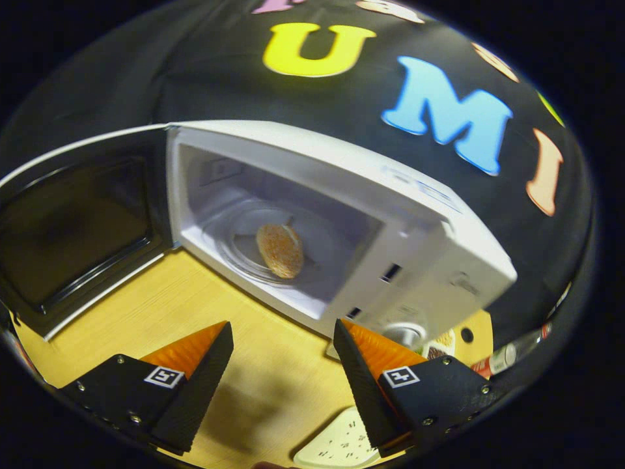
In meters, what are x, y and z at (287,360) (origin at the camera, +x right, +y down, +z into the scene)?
(-0.027, 0.193, 0.232)

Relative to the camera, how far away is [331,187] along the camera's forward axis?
15.7 cm

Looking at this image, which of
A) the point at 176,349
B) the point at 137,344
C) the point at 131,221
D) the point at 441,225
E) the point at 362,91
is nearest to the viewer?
the point at 176,349

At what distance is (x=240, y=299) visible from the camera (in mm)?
289

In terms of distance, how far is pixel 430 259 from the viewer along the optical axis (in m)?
0.129

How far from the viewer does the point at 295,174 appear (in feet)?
0.537

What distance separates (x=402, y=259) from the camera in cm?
16.0

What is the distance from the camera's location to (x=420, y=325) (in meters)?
0.158

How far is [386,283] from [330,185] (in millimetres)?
107

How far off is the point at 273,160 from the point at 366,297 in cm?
16.8

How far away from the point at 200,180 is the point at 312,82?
1.337 ft

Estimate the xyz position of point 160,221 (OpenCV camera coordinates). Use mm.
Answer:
(-234, -24, 260)

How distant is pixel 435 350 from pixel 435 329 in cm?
22.0

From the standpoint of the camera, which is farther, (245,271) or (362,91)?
(362,91)

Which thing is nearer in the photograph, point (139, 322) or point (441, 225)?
point (441, 225)

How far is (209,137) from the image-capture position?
182 millimetres

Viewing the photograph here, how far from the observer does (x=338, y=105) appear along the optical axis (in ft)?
1.375

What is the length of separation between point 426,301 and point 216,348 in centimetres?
15.8

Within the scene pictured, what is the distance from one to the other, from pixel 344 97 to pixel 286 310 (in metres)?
0.533

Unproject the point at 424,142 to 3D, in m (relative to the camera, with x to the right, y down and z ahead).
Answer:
(0.276, -0.245, 0.401)

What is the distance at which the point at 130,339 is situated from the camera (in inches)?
6.21

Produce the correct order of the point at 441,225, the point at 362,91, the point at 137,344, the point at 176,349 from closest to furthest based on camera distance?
the point at 176,349 < the point at 441,225 < the point at 137,344 < the point at 362,91

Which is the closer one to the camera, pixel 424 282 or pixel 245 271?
pixel 424 282
